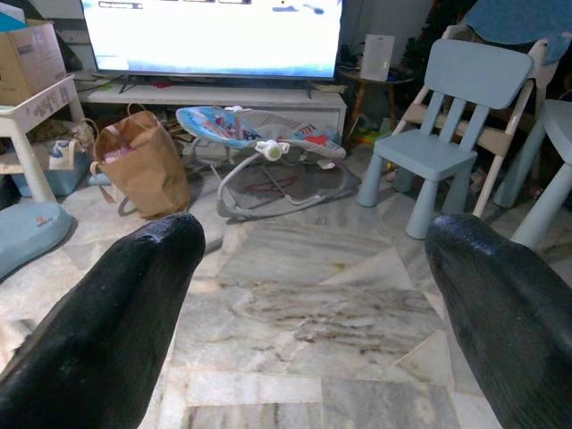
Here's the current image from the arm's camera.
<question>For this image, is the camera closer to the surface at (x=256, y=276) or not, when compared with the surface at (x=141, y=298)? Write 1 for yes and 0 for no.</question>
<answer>0</answer>
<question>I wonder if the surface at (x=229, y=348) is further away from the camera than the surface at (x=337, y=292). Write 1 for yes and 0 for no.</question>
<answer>0</answer>
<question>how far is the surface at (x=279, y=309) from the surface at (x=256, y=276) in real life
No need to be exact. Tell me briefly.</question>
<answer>The surface at (x=256, y=276) and the surface at (x=279, y=309) sit about 14cm from each other.</answer>
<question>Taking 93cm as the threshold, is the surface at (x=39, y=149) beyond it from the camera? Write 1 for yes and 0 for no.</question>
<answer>1</answer>
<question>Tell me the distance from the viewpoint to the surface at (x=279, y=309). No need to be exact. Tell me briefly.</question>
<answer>Relative to the camera, the surface at (x=279, y=309) sits at a depth of 101cm.</answer>
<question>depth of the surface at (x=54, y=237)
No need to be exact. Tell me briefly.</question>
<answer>The surface at (x=54, y=237) appears at a camera distance of 117cm.</answer>
